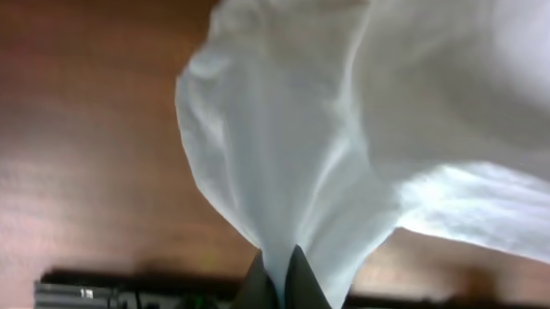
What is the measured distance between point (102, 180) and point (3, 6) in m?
0.20

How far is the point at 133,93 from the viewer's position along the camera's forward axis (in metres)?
0.34

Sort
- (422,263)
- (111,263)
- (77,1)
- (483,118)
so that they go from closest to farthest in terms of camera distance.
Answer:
1. (77,1)
2. (483,118)
3. (111,263)
4. (422,263)

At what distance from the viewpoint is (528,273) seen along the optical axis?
1.534 ft

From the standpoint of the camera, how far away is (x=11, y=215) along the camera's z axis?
1.208 ft

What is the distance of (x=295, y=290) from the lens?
6.6cm

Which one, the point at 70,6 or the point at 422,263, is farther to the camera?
the point at 422,263

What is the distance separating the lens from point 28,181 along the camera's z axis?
1.177 feet

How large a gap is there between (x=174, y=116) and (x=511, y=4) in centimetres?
39.4

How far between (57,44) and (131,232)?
0.23m

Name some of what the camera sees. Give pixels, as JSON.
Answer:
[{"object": "cloth", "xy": [357, 126]}]

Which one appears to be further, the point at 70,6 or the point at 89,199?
the point at 89,199

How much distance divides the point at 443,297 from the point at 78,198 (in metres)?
0.54

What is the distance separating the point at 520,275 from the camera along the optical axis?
46.7 cm

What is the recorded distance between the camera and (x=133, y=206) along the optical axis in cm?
37.9

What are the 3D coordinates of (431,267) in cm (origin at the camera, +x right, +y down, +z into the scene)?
(23.8, 17.2, 44.6)

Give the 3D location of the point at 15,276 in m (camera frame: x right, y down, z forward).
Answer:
(-0.330, 0.156, 0.390)

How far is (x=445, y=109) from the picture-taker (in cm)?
34.4
